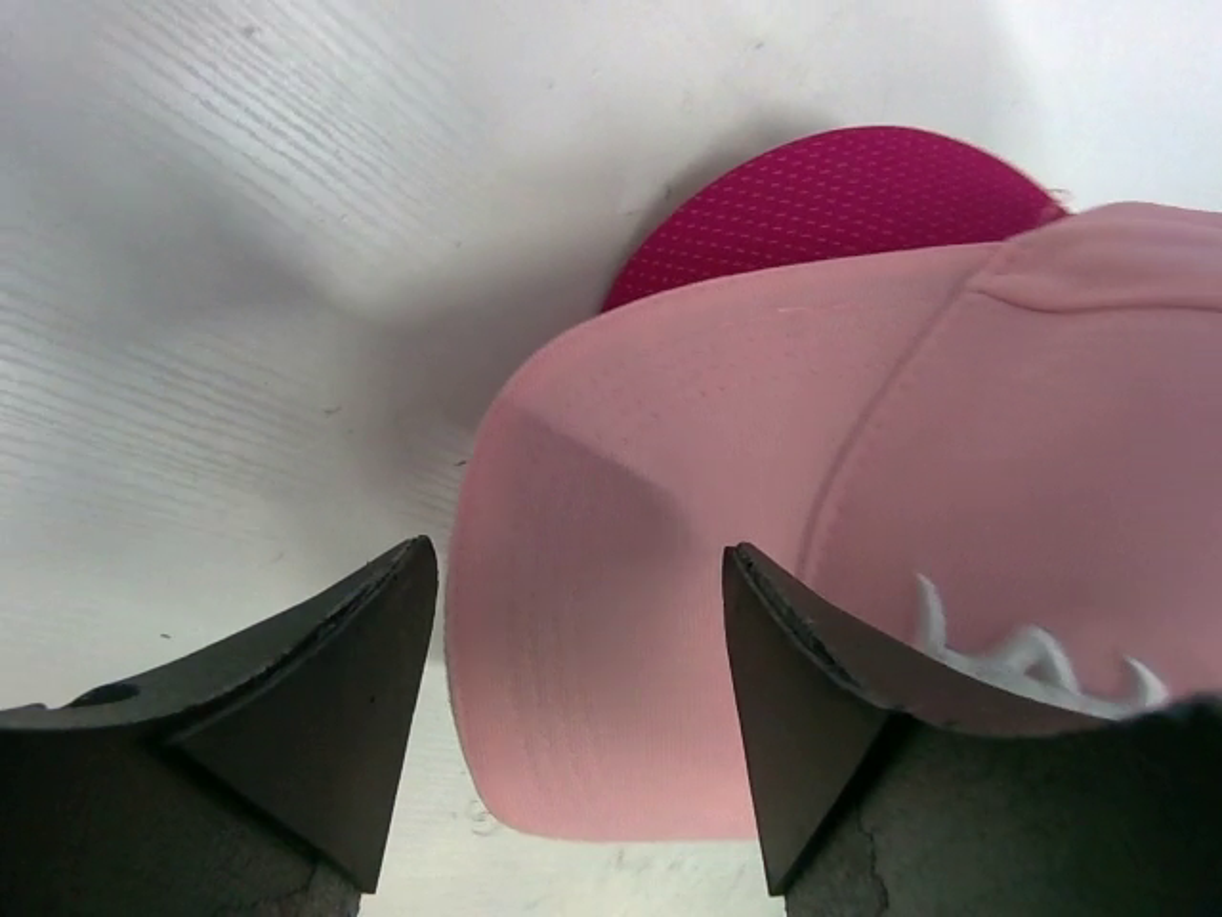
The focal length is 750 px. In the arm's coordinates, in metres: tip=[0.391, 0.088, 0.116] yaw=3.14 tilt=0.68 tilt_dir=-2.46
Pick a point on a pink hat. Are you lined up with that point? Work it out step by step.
Pink hat: at (804, 425)
Where the gripper would land if lowered straight down: (541, 514)
Error right in the image ≈ 0.056 m
Error up in the image ≈ 0.016 m
Image right, in the arm's axes = (cos(yaw), sin(yaw)) = (cos(3.14), sin(3.14)) = (-1.000, 0.002)
Image up, in the arm's axes = (-sin(yaw), cos(yaw)) = (-0.002, -1.000)
Move = error right × image right + error up × image up = 0.056 × (-1.000, 0.002) + 0.016 × (-0.002, -1.000) = (-0.056, -0.016) m
Goal = tip + move = (0.391, 0.088) + (-0.056, -0.016) = (0.335, 0.072) m
Length of the move = √((-0.056)² + (-0.016)²) = 0.058 m
Lined up (within 0.02 m)? 0.058 ≥ 0.02, so no
